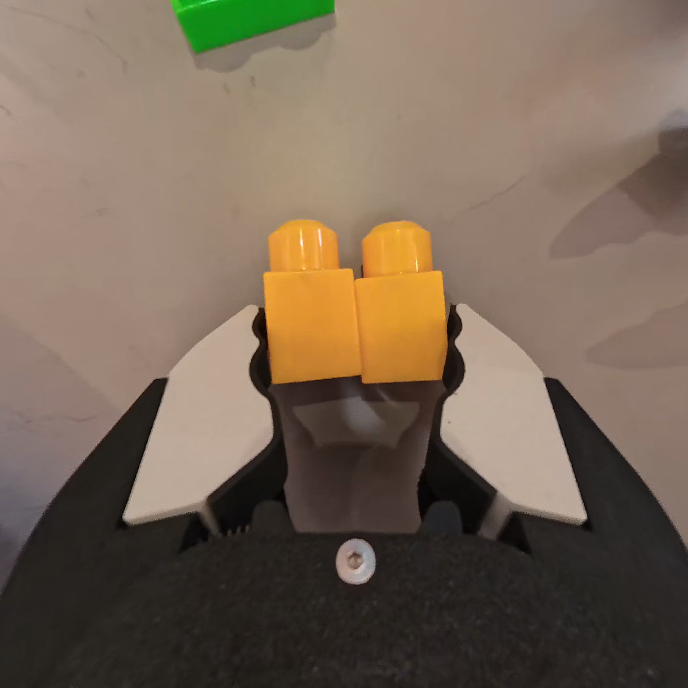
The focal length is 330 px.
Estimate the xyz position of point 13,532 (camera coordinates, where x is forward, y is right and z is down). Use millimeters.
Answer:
(150, -136, 78)

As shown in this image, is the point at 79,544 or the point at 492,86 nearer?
the point at 79,544

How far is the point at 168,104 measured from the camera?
141mm

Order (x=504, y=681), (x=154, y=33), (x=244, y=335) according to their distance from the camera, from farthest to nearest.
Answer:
(x=154, y=33)
(x=244, y=335)
(x=504, y=681)

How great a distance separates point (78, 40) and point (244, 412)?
0.574ft

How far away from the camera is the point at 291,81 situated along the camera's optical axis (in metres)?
0.142

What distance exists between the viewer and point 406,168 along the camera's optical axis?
5.74 inches

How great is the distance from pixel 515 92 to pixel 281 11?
4.25 inches

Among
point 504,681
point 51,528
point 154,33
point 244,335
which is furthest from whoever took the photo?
point 154,33

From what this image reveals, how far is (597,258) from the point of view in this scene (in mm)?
151

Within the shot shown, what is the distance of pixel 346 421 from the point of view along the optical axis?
0.499 feet

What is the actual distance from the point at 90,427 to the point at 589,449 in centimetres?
17.8

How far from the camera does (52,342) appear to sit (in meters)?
0.146

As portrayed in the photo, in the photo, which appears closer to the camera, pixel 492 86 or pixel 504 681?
pixel 504 681

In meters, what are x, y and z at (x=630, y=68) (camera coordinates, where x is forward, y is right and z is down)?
(0.146, 0.137, -0.131)

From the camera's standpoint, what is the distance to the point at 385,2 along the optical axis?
0.141 m

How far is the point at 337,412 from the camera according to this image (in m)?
0.152

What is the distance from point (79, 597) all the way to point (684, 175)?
25.6 centimetres

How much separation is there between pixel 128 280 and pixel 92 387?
0.048m

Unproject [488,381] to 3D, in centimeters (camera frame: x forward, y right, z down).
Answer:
(8.5, 3.8, 1.0)

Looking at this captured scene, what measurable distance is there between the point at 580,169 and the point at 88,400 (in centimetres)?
24.4

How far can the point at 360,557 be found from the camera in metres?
0.052
